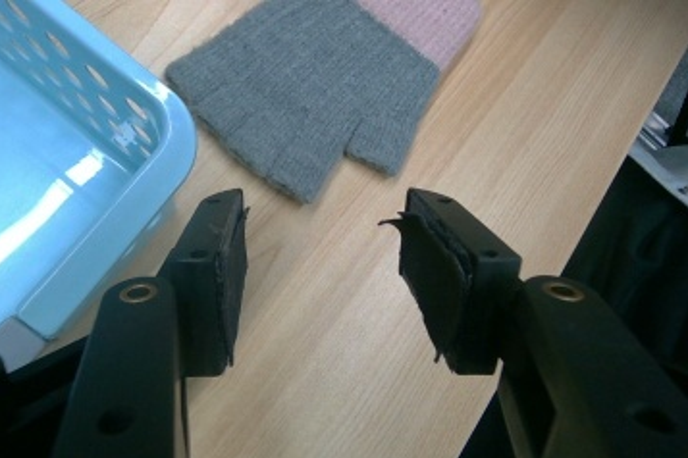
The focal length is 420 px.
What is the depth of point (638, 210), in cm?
24.4
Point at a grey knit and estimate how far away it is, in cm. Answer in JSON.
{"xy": [307, 85], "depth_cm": 21.2}
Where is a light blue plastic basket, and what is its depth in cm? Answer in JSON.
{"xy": [43, 131], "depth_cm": 18.2}
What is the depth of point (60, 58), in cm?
13.1
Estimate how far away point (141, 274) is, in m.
0.179
